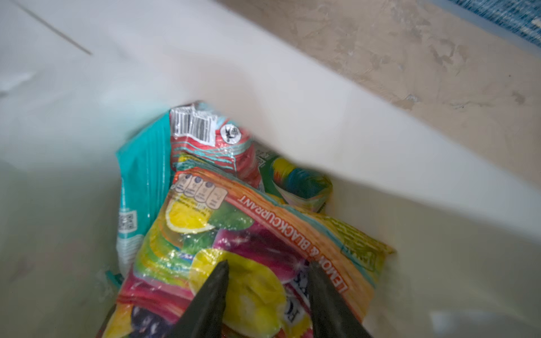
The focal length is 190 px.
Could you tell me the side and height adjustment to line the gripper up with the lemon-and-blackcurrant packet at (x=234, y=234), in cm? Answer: left 1.6 centimeters, up 1.4 centimeters
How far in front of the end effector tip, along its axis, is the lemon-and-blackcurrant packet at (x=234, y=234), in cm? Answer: approx. 1.2 centimeters
